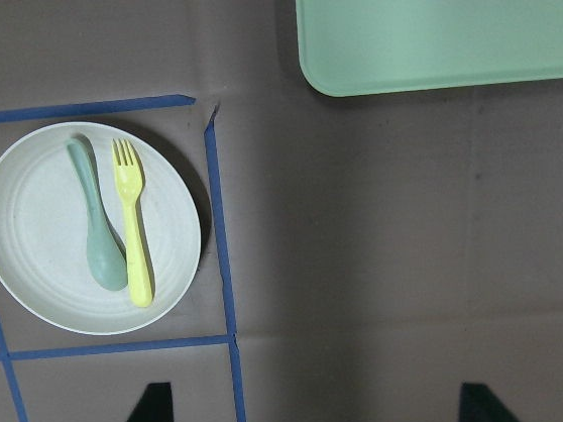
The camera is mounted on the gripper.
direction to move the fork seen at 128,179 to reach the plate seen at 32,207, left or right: left
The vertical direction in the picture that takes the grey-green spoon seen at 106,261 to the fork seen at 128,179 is up.
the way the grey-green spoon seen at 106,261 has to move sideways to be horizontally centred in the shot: right.
